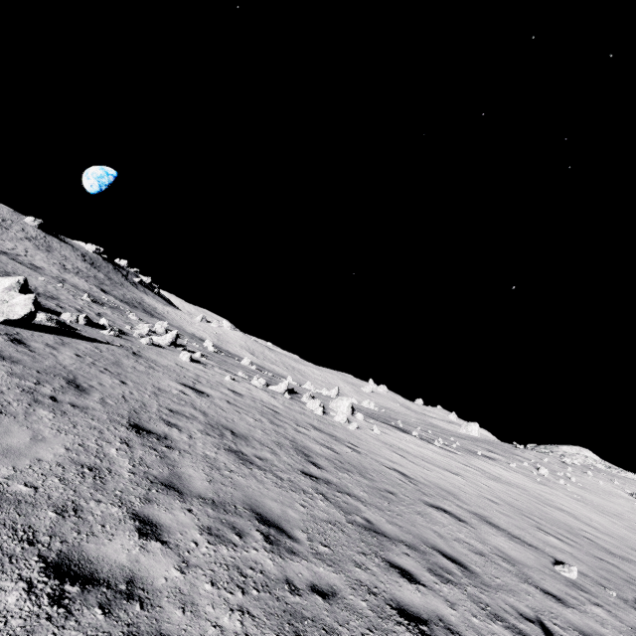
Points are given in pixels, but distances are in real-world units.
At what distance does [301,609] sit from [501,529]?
364 inches

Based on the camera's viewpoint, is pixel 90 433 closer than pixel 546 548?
Yes

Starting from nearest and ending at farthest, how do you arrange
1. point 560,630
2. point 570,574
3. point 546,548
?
point 560,630 < point 570,574 < point 546,548

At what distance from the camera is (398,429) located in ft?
75.4

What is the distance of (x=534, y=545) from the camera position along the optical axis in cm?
965

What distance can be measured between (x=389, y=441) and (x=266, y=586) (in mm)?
14840

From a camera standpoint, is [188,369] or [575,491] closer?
[188,369]

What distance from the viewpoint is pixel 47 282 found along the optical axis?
3114cm

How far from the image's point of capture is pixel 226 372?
21.9 metres

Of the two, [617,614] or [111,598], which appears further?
[617,614]

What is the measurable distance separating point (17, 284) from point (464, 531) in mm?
20399

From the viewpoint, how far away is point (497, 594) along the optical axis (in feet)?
19.0

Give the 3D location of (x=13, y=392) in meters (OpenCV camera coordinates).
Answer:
(-5.69, 1.38, 5.95)

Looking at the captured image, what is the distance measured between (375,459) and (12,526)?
11.3m

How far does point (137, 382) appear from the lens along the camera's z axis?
1027cm

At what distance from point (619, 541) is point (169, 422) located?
2093cm

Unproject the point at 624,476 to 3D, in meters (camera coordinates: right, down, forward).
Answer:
(35.10, 18.15, 36.41)

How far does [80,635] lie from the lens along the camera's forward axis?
2.44 metres

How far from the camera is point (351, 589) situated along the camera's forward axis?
4.31 meters

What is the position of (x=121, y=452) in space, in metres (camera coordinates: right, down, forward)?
(-3.34, 2.29, 5.42)

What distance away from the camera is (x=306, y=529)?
17.7ft

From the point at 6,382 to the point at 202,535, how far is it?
5.28 meters

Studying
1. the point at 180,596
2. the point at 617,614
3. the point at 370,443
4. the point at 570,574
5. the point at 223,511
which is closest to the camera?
the point at 180,596
